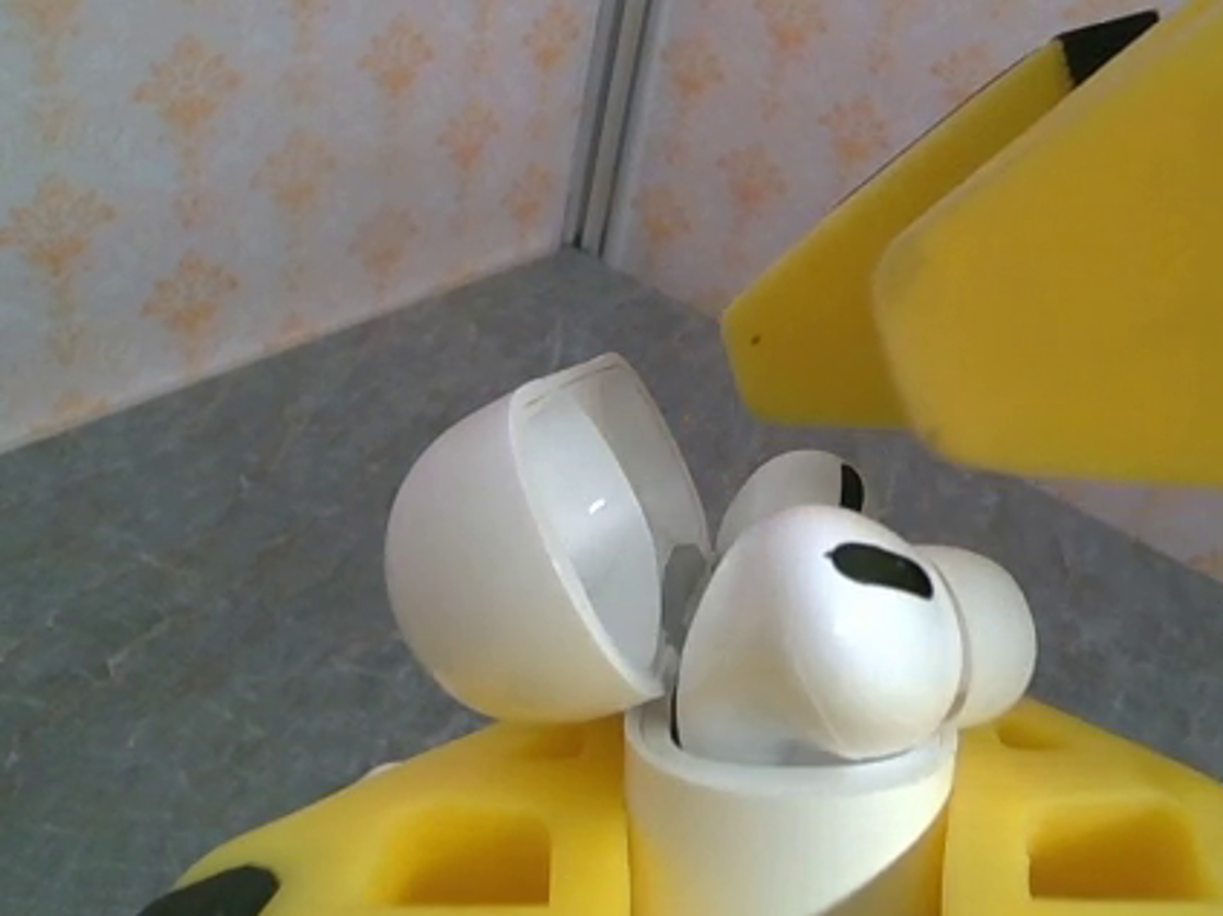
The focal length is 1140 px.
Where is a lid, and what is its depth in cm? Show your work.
Position in the image: (539, 524)
Endpoints: (490, 407), (605, 712)
Size in the image = √((605 - 490)² + (712 - 407)²) = 326 px
True size ≈ 2.2 cm
Depth = focal length × true size / size in the image = 1140 × 2.2 / 326 = 7.7 cm
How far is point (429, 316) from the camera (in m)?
0.754
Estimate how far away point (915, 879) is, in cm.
7.1
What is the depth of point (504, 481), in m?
0.076
